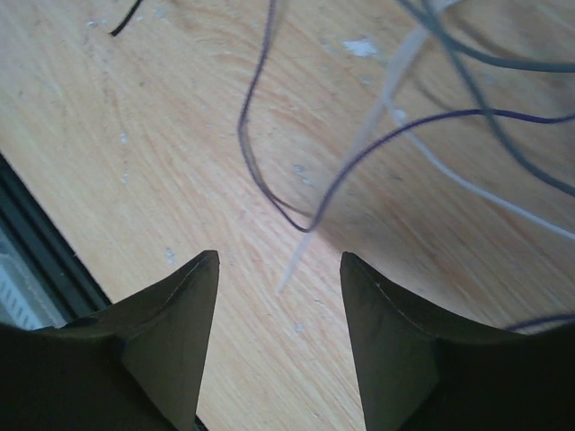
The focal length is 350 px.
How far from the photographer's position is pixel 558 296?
0.450 feet

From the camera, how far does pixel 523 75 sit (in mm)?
131

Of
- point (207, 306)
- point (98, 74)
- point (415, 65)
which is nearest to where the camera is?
point (207, 306)

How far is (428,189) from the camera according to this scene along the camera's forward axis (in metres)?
0.154

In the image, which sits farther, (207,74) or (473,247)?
(207,74)

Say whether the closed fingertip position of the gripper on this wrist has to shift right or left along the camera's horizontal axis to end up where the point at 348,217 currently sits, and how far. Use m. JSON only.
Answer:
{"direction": "right", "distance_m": 0.034}

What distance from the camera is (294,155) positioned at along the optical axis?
0.180 m

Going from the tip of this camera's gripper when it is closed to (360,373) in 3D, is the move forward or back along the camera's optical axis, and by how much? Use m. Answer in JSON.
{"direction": "back", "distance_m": 0.036}

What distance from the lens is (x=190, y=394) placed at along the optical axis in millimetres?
106

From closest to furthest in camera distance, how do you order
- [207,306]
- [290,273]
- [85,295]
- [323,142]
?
[207,306], [323,142], [290,273], [85,295]

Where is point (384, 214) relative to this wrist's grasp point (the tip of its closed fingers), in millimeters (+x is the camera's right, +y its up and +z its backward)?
(50, 20, -15)

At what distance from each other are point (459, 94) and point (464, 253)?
6.6 centimetres

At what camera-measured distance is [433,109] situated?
0.147 m

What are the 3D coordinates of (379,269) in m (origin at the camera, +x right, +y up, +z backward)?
(0.043, -0.025, -0.169)

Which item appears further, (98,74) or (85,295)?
(85,295)

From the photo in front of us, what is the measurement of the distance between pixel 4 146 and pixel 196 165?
224mm

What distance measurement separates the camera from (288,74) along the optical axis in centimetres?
17.4

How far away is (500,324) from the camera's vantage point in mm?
148

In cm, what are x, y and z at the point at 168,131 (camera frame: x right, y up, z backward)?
(-7.5, 5.3, -21.7)

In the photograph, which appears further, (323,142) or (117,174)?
(117,174)

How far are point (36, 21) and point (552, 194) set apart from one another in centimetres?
34.4

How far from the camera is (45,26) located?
0.842 ft

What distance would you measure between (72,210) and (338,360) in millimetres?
232

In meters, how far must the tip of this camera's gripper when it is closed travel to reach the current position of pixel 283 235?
0.043

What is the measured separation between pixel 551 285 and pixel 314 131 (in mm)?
120

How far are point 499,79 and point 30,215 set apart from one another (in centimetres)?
35.5

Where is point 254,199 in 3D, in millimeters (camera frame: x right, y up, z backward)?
(-19, 10, -196)
